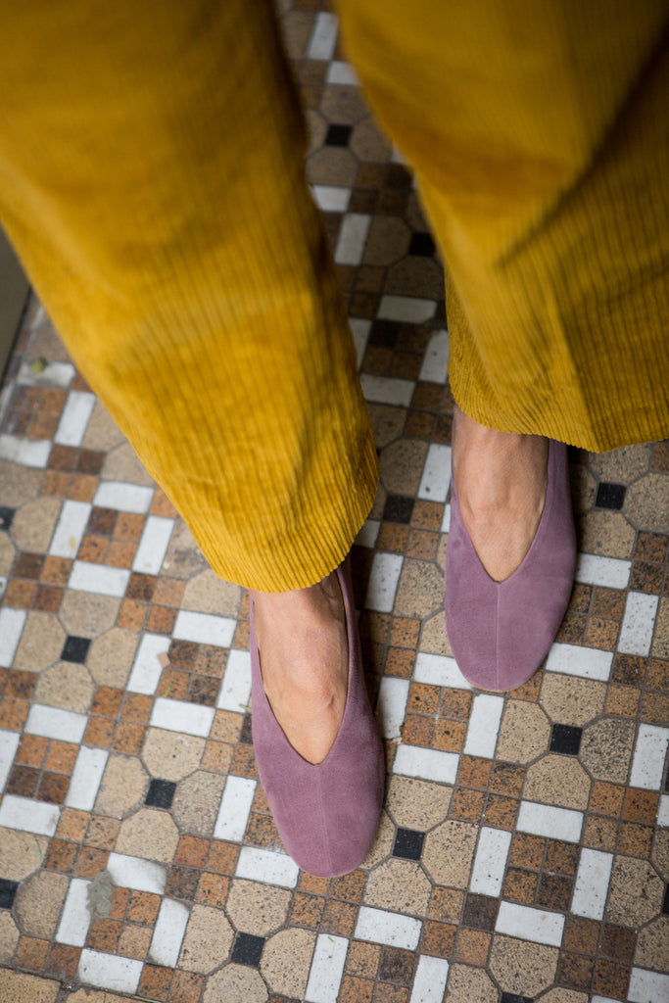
Question: The beige octagonal tile at (451,852) less wide than 90 millimetres?
Answer: yes

Question: Figure out the length of the white rectangular tile at (235,808).
Answer: About 44 millimetres.

Question: Determine the physical width of the purple suede shoe at (329,786).
Answer: I'd say 80 millimetres.

